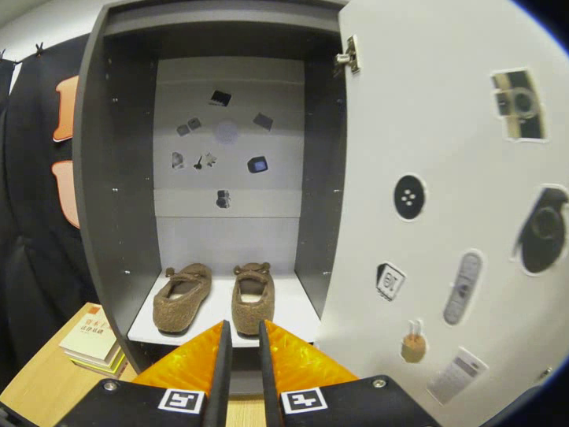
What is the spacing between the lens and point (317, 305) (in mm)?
471

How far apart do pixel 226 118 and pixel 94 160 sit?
0.335 m

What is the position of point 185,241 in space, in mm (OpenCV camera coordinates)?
(-232, 76, 573)

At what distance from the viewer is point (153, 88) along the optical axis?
18.12 inches

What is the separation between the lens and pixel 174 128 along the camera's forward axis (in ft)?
1.689

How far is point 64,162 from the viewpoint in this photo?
59.7cm

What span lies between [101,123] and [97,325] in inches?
24.07

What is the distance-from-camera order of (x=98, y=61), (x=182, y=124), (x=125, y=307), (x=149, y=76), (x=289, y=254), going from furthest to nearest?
(x=289, y=254) → (x=182, y=124) → (x=149, y=76) → (x=125, y=307) → (x=98, y=61)

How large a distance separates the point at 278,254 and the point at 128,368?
21.80 inches

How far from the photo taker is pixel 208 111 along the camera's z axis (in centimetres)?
52.5

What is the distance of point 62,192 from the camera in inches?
24.27

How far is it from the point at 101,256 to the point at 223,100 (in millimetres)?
452

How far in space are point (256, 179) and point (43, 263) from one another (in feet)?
2.938

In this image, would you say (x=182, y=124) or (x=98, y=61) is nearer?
(x=98, y=61)

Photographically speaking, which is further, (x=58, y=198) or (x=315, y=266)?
(x=58, y=198)

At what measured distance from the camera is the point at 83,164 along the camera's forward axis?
243 mm

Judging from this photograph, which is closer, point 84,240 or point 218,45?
point 84,240

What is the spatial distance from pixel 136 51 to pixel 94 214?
353 millimetres

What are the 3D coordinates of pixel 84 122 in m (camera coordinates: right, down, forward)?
(-0.242, -0.134, 0.230)

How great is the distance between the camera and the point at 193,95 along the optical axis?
50.5 centimetres

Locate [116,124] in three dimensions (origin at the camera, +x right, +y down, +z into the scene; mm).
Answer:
(-258, -164, 320)

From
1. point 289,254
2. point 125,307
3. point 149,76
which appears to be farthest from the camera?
point 289,254

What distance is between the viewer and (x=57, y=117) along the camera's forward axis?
54.9 centimetres
